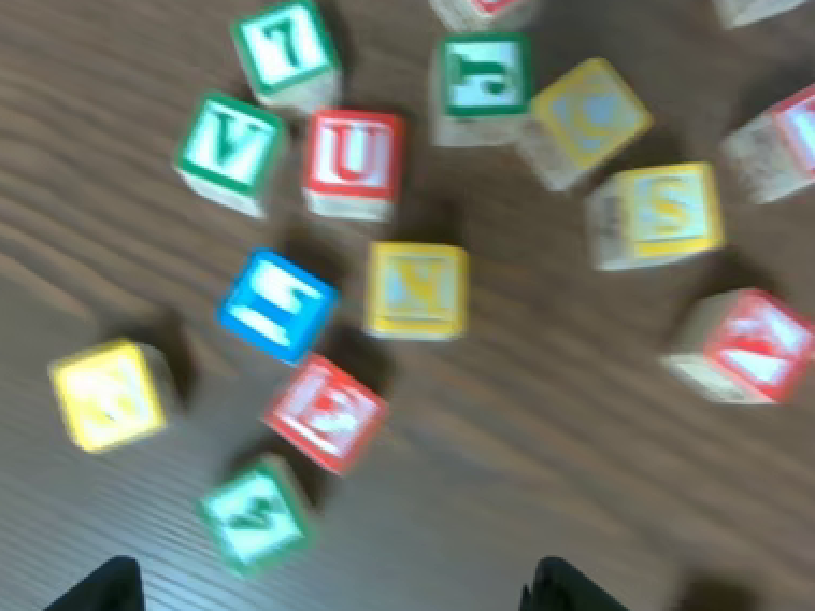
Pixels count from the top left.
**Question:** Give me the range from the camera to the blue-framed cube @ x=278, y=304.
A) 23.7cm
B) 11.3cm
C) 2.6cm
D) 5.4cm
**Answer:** A)

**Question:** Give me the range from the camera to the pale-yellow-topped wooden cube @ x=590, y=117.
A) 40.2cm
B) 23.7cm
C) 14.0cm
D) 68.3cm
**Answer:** B)

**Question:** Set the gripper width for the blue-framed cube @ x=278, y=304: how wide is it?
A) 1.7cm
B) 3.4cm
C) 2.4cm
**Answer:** B)

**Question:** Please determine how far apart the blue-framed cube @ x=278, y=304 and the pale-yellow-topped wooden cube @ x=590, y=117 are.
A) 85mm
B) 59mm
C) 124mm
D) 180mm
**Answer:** C)

